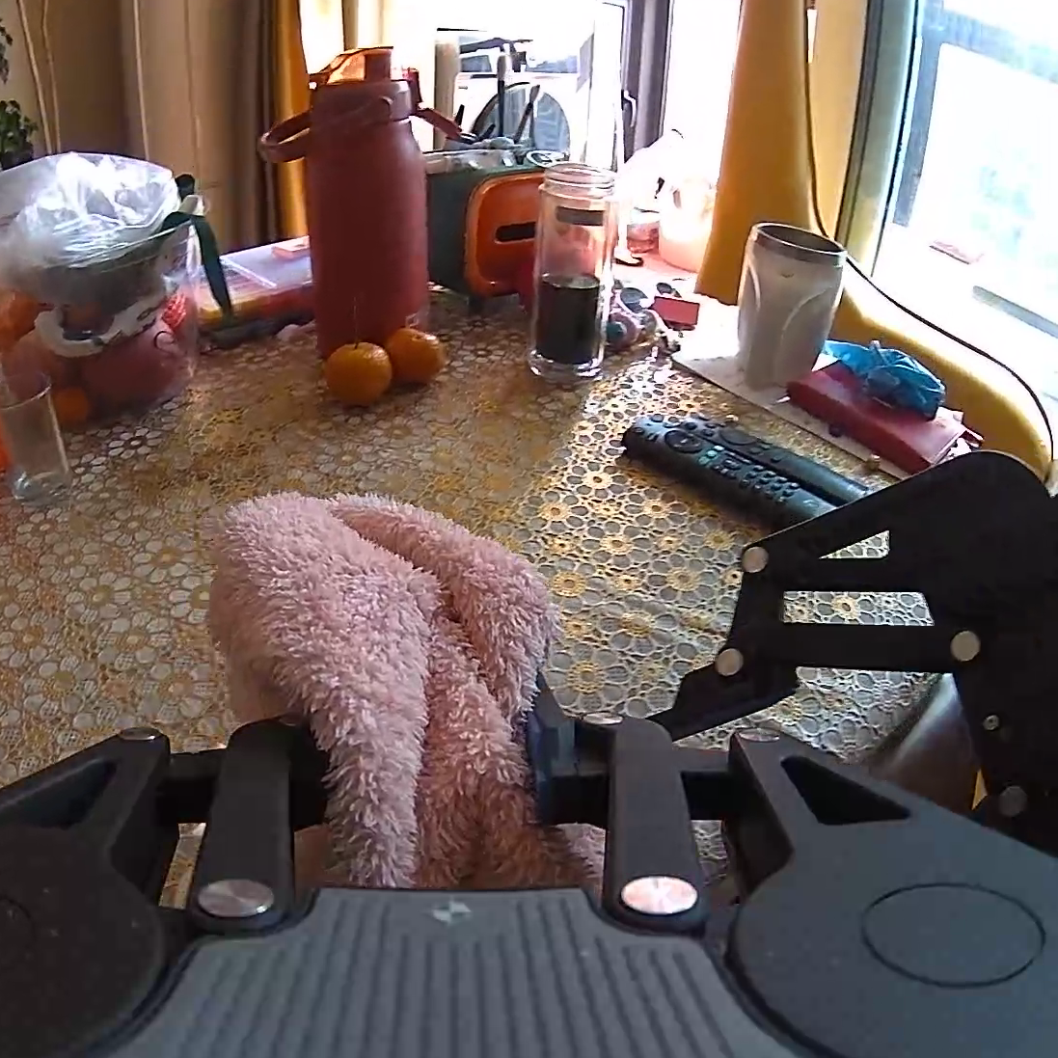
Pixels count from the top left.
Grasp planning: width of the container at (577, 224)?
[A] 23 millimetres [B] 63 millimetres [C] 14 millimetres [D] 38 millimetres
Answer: B
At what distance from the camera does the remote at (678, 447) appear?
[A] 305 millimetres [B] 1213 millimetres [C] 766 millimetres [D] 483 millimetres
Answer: D
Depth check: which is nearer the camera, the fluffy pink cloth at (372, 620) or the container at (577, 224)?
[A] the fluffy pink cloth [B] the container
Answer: A
